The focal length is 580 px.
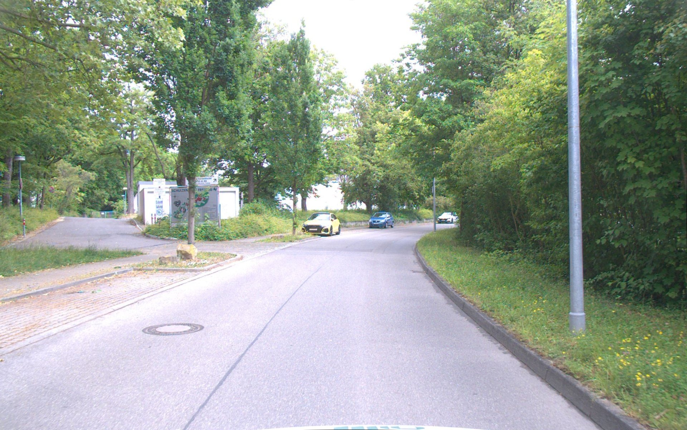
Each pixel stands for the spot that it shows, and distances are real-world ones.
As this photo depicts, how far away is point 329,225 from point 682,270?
2853 cm

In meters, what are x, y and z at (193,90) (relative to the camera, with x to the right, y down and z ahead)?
(-4.50, -3.31, 16.67)

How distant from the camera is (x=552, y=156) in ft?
38.4

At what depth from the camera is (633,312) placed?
26.7 ft

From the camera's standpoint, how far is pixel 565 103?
364 inches

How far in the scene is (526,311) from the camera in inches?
300

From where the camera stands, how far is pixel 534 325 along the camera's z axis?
6826 mm

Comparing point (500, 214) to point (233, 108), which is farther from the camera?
point (500, 214)

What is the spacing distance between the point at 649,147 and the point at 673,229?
44.4 inches

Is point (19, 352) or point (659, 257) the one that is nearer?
point (19, 352)

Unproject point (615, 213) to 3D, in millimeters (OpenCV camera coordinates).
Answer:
(4481, 24, 9699)

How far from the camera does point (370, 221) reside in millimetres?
53846

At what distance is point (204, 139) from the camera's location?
55.5 feet

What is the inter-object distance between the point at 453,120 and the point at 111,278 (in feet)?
45.3

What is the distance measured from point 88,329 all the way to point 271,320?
2.45 metres

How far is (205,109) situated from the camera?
16244 mm

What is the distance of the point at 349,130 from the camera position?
51.5 m

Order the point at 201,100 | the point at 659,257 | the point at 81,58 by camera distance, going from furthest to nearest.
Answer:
the point at 201,100
the point at 81,58
the point at 659,257

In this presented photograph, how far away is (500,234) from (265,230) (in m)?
19.5

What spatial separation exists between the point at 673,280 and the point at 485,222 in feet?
35.3

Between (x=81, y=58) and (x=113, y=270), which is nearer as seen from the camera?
(x=81, y=58)

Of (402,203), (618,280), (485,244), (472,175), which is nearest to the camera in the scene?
(618,280)

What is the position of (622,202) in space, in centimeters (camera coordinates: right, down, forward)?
(418, -13, 885)
